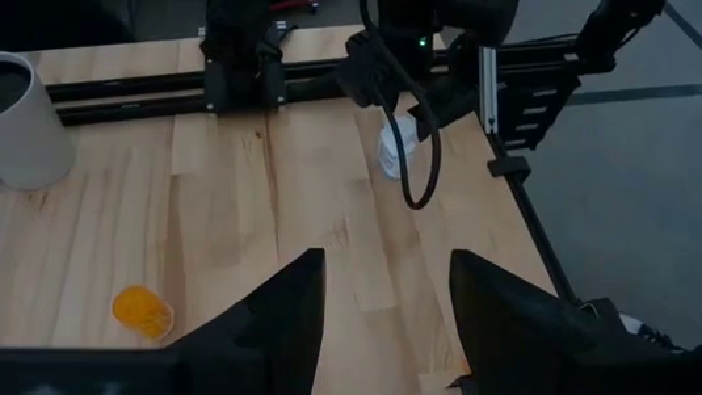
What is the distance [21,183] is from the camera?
0.569m

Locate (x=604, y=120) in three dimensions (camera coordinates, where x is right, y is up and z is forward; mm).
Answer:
(1189, 363, 1966)

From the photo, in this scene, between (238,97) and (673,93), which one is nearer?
(238,97)

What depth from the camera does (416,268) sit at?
0.540 m

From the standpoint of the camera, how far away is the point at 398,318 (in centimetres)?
50.4

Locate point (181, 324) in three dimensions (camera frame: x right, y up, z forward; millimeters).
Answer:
(-195, -147, 490)

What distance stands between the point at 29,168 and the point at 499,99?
0.721 m

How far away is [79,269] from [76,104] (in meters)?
0.294

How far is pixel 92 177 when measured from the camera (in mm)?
601

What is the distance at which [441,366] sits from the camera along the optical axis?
0.474 meters

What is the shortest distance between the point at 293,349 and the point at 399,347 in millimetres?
447

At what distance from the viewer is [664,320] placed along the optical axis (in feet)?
4.709

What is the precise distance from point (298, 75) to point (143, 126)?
0.844ft

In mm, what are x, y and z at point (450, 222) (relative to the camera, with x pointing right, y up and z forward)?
(137, -34, 581)

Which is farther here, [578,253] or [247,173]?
[578,253]

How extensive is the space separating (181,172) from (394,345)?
1.241 ft

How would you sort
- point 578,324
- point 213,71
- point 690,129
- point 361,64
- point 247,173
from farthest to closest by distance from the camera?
point 690,129 → point 213,71 → point 247,173 → point 361,64 → point 578,324

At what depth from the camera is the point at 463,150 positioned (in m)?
0.655

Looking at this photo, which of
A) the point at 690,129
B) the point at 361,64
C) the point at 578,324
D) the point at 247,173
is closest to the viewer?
the point at 578,324

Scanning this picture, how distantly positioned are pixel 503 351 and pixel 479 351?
0.036 feet

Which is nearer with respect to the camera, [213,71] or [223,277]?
[223,277]

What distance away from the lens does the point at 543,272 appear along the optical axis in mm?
545

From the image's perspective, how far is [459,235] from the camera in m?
0.570
